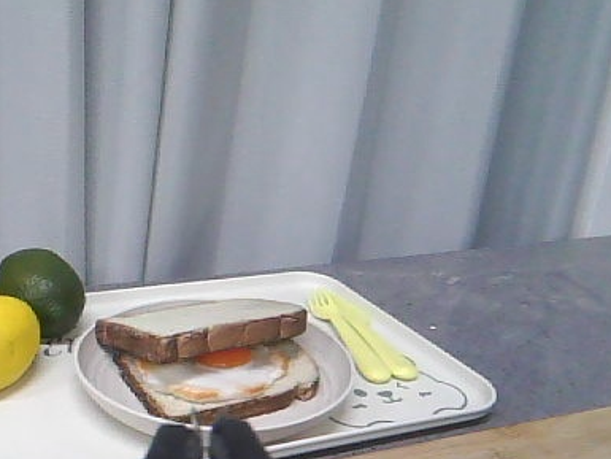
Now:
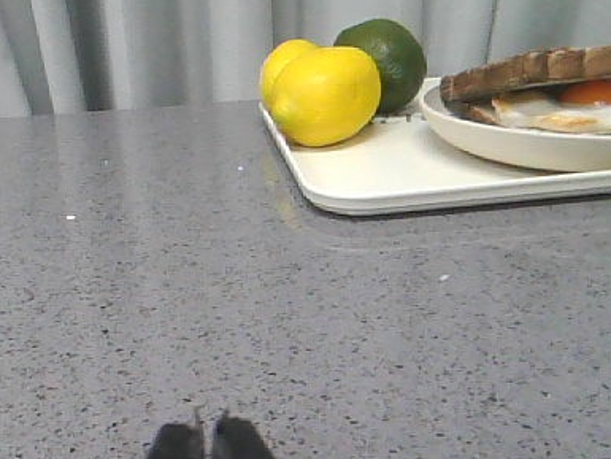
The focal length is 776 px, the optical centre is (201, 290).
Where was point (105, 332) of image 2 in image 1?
out of view
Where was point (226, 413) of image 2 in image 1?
out of view
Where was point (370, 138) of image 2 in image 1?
[31, 382]
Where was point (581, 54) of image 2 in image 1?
[205, 334]
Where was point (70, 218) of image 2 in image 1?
out of view
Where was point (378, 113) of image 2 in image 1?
[42, 338]
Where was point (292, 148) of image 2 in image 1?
out of view
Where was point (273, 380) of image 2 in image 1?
out of view
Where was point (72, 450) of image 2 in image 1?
out of view
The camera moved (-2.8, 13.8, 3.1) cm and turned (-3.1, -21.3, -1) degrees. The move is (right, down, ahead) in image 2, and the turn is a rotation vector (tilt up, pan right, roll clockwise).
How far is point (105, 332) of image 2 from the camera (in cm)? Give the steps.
Match in image 1: out of view, so can't triangulate
Depth ~ 32.0 cm
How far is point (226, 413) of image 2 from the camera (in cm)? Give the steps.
Match in image 1: out of view, so can't triangulate
Depth ~ 26.1 cm
